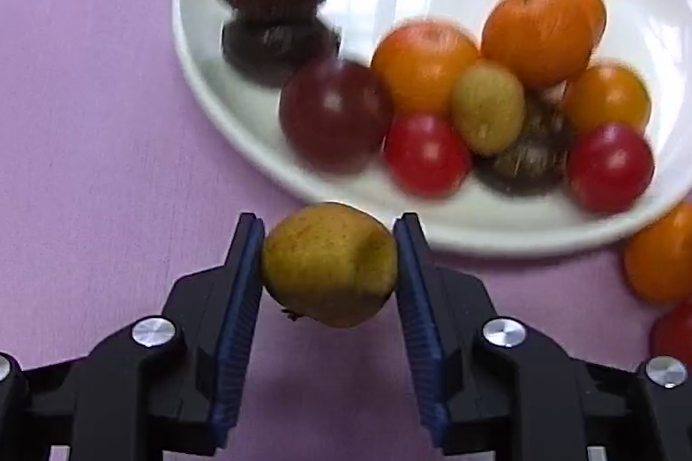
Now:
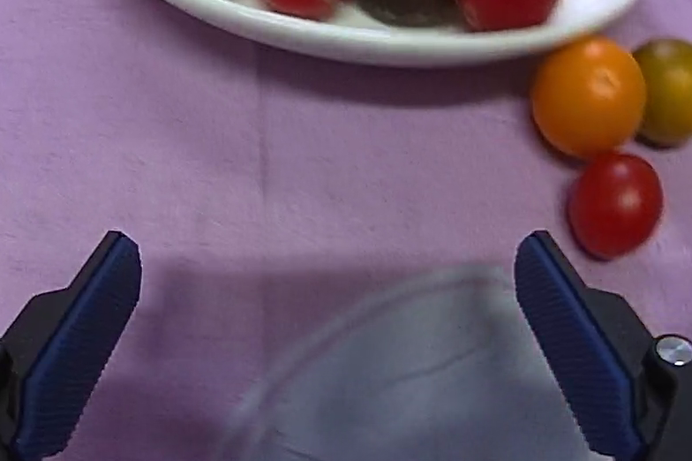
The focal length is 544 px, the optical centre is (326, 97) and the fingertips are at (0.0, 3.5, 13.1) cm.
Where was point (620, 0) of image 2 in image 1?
out of view
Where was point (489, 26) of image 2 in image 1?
[596, 209]
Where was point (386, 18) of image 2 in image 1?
[502, 189]
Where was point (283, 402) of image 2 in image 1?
out of view
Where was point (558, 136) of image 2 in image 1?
[648, 291]
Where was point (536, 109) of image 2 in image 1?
[628, 263]
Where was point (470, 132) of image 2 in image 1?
[573, 290]
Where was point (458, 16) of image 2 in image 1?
[566, 189]
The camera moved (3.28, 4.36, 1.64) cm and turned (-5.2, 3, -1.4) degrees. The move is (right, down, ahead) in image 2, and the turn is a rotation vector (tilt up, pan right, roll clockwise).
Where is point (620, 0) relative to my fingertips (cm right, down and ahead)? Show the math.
Same point in image 1: out of view, so can't triangulate
Depth by eye ≈ 15.8 cm
Right of the camera ≈ 9.7 cm
Down from the camera ≈ -3.2 cm
Offset = (right, down, depth) - fingertips = (9.7, -3.2, 15.8) - (0.0, 3.5, 13.1) = (9.7, -6.7, 2.7) cm
Would closing now pinch that exact spot? no
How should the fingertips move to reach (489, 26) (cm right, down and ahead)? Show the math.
Same point in image 1: (596, 209)
Lens distortion: too large to triangulate
Depth by eye ≈ 15.5 cm
Right of the camera ≈ 4.8 cm
Down from the camera ≈ -2.1 cm
Offset = (right, down, depth) - fingertips = (4.8, -2.1, 15.5) - (0.0, 3.5, 13.1) = (4.8, -5.6, 2.4) cm
Would closing now pinch that exact spot? no
